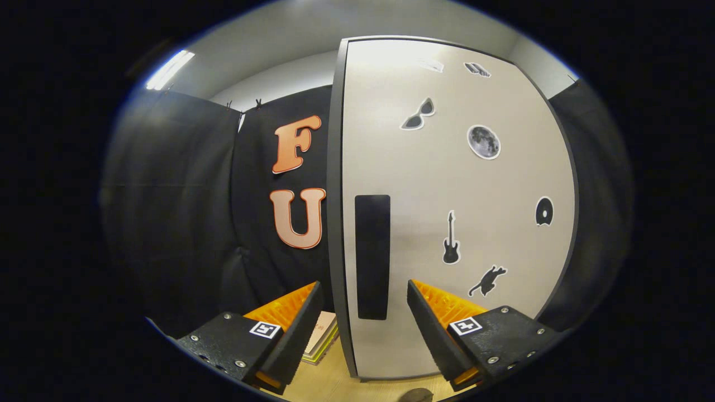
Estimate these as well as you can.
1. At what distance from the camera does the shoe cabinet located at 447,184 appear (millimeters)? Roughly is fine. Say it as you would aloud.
One hundred sixty-three millimetres
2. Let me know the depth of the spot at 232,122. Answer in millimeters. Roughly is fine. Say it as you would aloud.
Eight hundred forty-five millimetres
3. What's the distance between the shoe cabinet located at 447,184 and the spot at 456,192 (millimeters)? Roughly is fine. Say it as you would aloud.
Thirteen millimetres
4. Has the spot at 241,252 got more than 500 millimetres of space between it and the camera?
Yes
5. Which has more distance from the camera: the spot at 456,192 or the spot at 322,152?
The spot at 322,152
